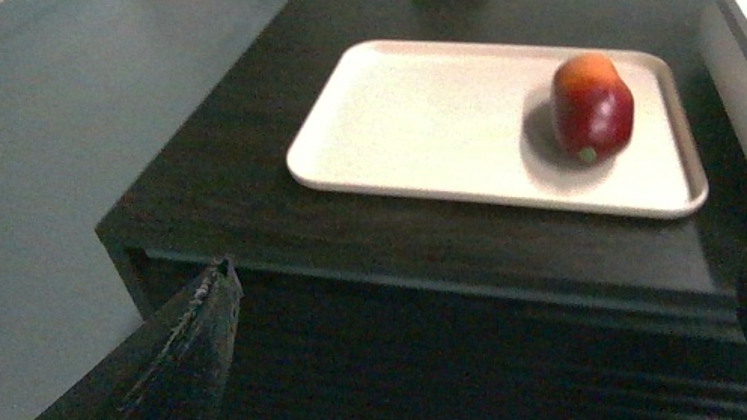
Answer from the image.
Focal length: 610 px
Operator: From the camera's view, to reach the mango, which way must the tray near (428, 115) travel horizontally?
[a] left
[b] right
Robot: [b]
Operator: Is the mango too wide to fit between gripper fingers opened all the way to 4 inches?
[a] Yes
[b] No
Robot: [b]
